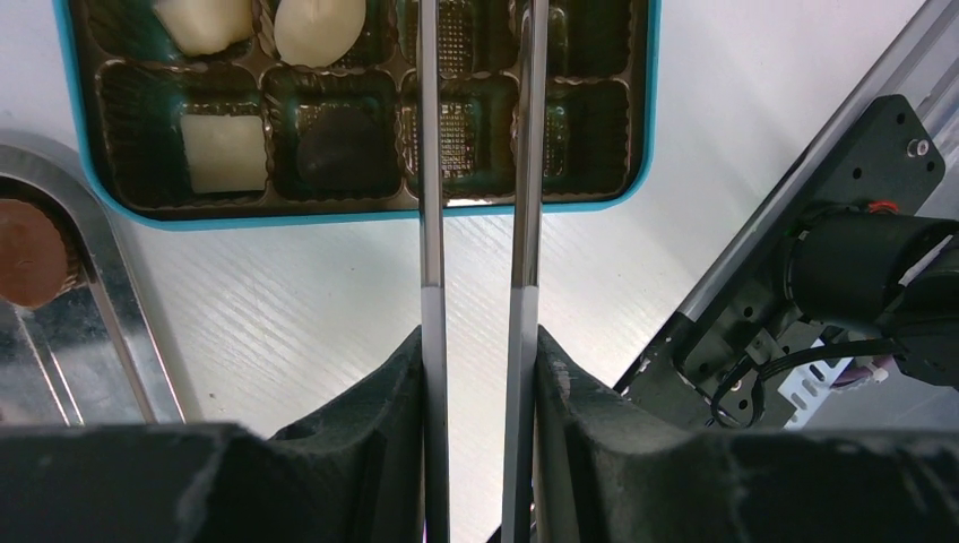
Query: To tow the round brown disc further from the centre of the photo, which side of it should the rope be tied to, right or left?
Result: Left
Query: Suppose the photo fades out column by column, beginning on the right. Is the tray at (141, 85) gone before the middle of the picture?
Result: No
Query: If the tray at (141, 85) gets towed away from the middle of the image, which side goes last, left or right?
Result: Right
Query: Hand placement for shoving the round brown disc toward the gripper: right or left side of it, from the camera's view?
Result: Left
